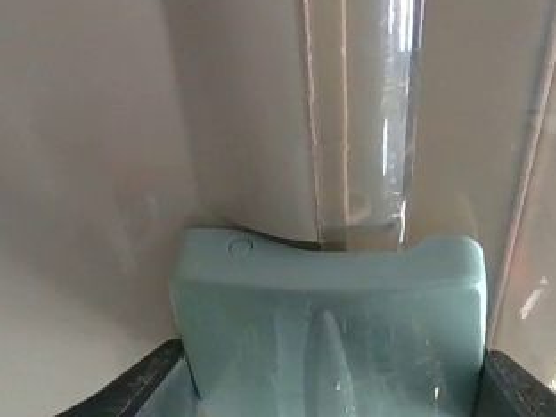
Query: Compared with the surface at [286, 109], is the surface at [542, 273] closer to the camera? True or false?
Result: False
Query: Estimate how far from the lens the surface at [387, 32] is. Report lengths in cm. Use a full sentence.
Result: As far as I can tell, the surface at [387, 32] is 9.1 centimeters from the camera.
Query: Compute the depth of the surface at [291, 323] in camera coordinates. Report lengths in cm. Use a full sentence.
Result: The surface at [291, 323] is at a depth of 11.1 centimeters.
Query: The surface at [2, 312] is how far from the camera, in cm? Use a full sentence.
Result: The picture puts the surface at [2, 312] at a depth of 14.8 centimeters.
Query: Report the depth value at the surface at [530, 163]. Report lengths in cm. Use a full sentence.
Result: Looking through the camera, the surface at [530, 163] is about 10.9 centimeters away.
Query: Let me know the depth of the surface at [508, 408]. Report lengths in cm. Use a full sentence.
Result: The distance between the lens and the surface at [508, 408] is 10.3 centimeters.
